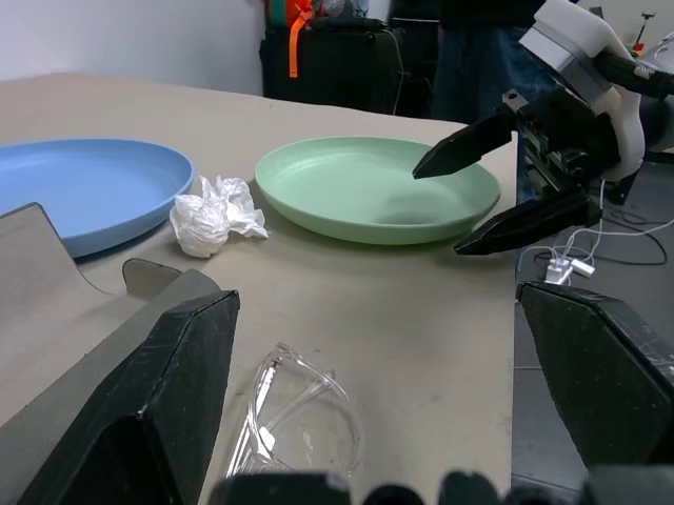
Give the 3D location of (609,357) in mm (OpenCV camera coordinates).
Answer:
(46, 17, 70)

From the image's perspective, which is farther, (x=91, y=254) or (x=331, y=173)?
(x=331, y=173)

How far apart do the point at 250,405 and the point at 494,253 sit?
184 millimetres

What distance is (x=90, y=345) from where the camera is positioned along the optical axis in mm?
187

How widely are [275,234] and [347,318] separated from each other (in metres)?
0.094

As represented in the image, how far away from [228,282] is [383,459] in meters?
0.129

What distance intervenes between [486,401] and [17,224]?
223 millimetres

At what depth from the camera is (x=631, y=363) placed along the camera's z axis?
65 millimetres

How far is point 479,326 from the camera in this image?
0.210m

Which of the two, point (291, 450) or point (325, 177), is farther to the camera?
point (325, 177)

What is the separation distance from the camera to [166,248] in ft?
0.854

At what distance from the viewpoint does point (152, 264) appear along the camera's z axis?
197mm

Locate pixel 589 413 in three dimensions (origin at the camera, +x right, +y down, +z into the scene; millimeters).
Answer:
(46, 29, 75)

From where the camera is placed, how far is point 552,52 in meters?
0.184

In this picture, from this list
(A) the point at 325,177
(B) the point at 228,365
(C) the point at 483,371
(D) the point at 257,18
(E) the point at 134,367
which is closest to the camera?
(E) the point at 134,367

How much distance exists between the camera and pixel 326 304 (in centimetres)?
22.2

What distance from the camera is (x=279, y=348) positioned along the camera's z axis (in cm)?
19.1

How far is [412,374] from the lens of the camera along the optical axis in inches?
7.22

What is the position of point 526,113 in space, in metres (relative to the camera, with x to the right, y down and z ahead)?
(0.110, -0.083, 0.241)

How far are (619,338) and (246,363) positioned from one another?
0.149 meters

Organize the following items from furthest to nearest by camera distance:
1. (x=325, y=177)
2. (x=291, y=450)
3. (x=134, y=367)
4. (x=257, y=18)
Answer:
(x=257, y=18) > (x=325, y=177) > (x=291, y=450) > (x=134, y=367)

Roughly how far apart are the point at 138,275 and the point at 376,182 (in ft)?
0.716

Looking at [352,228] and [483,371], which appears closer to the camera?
[483,371]
